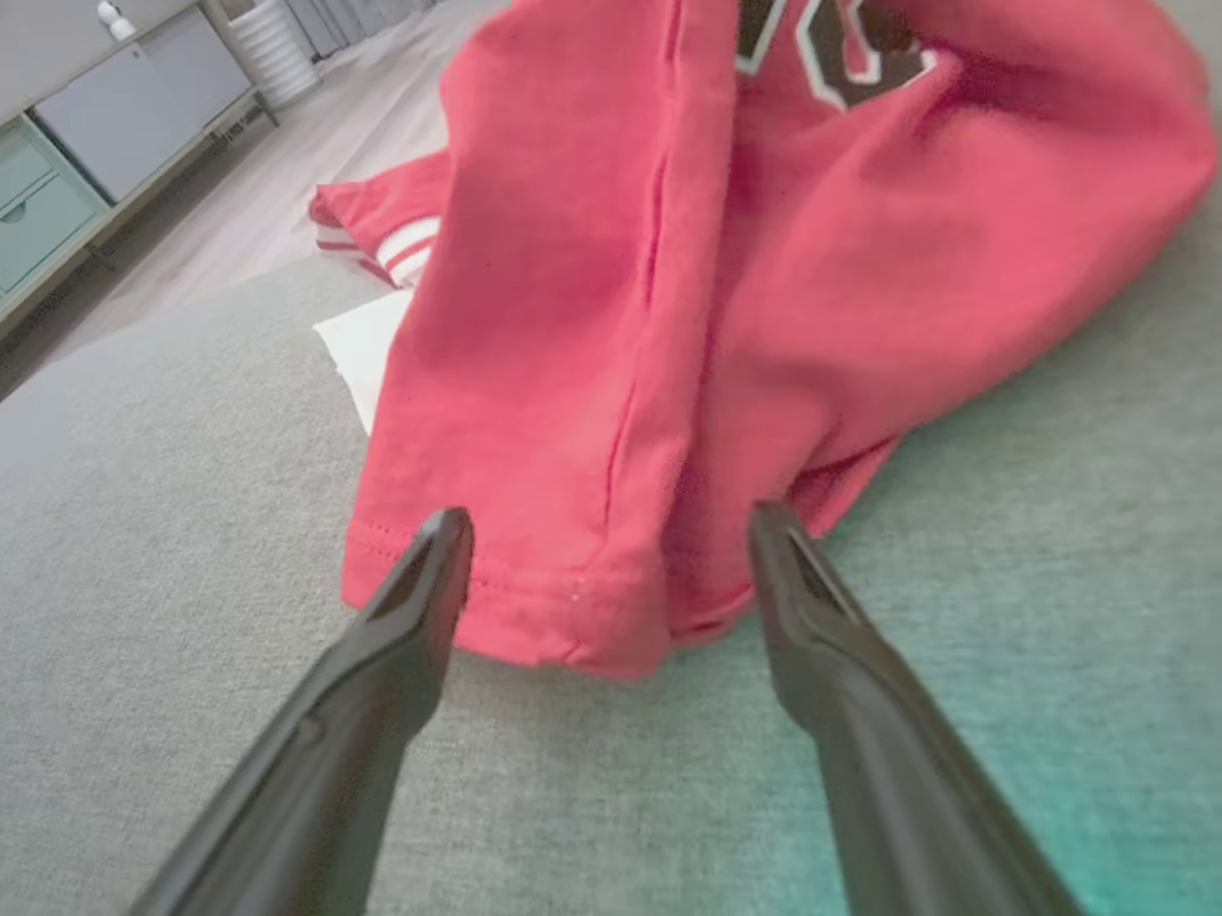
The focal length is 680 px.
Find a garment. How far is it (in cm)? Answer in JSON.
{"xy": [683, 266], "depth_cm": 11.5}
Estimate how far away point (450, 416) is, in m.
0.140
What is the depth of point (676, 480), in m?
0.105
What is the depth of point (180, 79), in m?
2.327
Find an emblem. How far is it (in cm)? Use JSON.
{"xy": [823, 31], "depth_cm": 15.5}
